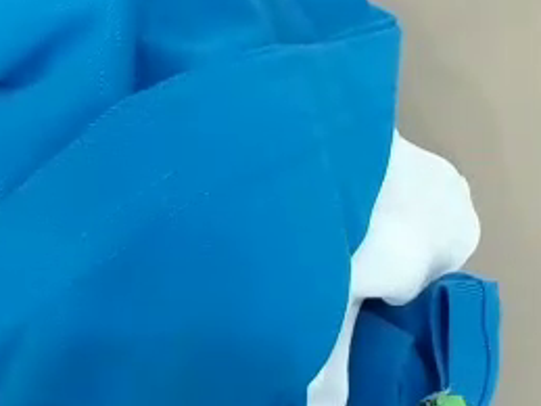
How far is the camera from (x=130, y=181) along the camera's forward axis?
0.467 ft

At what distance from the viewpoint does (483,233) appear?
0.323 meters

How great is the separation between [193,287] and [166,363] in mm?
16

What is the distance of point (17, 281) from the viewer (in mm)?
140

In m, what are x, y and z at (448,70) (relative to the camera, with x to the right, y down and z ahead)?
(0.080, -0.059, 0.329)

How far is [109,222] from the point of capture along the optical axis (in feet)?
0.464

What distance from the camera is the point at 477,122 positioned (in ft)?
1.077

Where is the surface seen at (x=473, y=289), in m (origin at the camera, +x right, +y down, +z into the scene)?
(0.066, 0.028, 0.238)

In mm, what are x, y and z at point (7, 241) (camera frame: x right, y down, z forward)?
(-51, 8, 141)

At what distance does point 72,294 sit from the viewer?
0.460 feet

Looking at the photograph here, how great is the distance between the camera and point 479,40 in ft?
1.092

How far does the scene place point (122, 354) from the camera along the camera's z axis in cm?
14.3

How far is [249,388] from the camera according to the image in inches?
5.82
